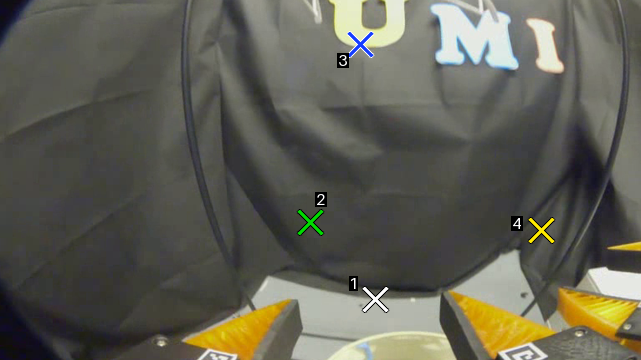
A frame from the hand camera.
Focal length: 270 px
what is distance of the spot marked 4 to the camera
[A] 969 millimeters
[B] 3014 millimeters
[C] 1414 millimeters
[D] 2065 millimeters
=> A
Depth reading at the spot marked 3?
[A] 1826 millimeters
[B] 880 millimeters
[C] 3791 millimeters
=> B
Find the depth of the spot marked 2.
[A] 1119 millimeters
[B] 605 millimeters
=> A
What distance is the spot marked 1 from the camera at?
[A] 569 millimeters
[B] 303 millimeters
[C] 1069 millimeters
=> C
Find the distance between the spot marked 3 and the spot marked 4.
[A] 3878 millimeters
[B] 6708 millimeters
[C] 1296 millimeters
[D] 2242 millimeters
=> C
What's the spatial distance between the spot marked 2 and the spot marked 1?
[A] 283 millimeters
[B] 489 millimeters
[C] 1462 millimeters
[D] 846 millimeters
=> B
